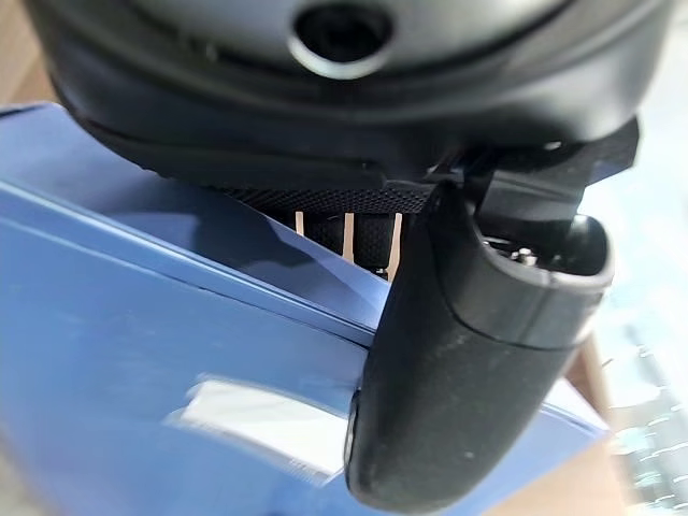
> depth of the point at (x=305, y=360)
About 3.6 in.
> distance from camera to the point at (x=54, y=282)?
About 3.1 in.
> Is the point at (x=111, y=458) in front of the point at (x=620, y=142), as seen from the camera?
Nope.
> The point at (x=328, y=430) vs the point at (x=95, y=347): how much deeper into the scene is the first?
About 0.8 in.
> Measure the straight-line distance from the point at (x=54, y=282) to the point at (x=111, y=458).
About 3.2 in.
